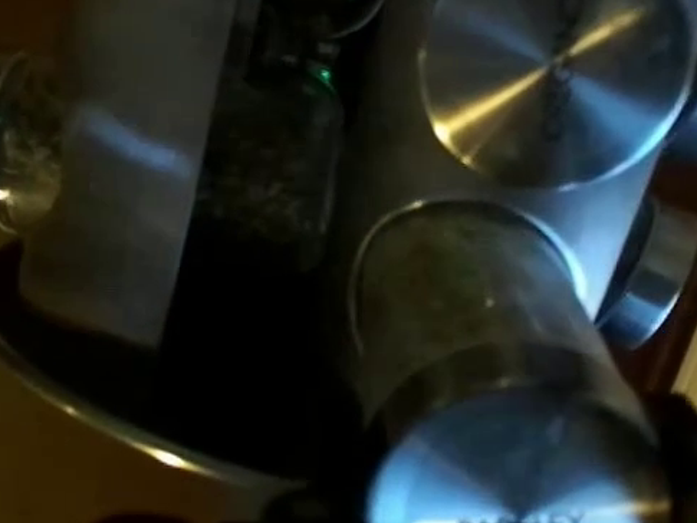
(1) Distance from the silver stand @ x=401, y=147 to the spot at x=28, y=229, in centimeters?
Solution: ~9.0 cm
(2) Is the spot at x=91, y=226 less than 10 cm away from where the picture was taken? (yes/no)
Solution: No
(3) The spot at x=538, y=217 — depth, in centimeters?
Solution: ~19.5 cm
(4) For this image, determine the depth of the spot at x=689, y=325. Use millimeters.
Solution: ~486 mm
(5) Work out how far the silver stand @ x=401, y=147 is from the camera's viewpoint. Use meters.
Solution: ~0.202 m
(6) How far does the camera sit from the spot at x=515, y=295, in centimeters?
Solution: ~16.5 cm
